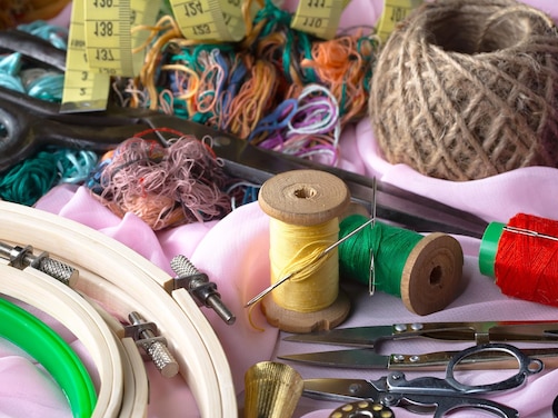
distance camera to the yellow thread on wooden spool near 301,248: 47.3 centimeters
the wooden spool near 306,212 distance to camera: 46.3 centimeters
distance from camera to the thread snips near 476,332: 47.1 centimeters
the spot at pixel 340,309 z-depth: 48.7 centimeters
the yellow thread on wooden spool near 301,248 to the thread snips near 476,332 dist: 6.2 centimeters
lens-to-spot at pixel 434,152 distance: 53.3 centimeters
